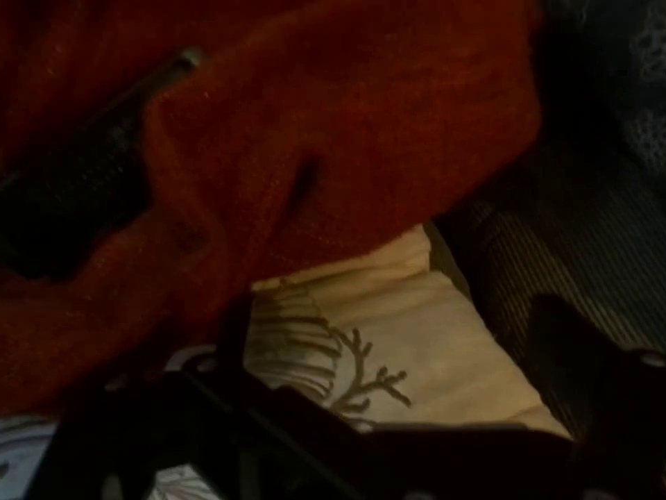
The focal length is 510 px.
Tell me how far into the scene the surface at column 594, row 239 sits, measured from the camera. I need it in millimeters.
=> Approximately 467 mm.
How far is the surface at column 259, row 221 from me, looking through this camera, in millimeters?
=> Approximately 261 mm.
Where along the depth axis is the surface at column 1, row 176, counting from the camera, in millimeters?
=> Approximately 263 mm.
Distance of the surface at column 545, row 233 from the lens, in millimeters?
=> Approximately 492 mm.
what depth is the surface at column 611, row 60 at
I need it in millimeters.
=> Approximately 418 mm.
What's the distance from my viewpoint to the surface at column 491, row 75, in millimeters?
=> Approximately 326 mm.
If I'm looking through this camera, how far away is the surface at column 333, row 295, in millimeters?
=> Approximately 315 mm.
